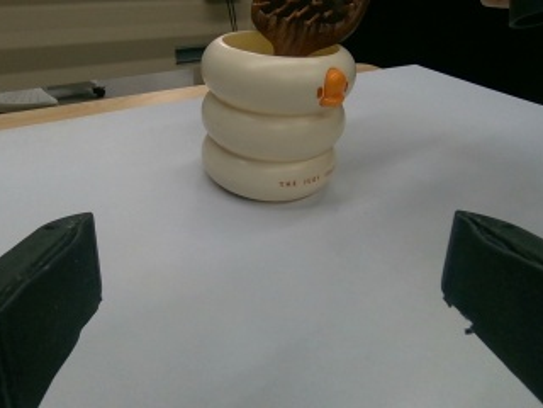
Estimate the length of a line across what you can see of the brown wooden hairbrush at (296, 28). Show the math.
Actual span ≈ 6.7 cm
Endpoints: (257, 28), (355, 28)
Apparent span = 355 - 257 = 98 px
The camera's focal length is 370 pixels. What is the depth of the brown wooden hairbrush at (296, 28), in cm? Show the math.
Depth = focal length · actual span / apparent span = 370 · 6.7 / 98 = 25.3 cm
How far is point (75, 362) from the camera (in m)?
0.161
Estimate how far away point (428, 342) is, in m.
0.177
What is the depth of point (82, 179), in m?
0.280
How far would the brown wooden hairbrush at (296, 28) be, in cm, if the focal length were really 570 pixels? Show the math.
Depth = focal length · actual span / apparent span = 570 · 6.7 / 98 = 39.0 cm
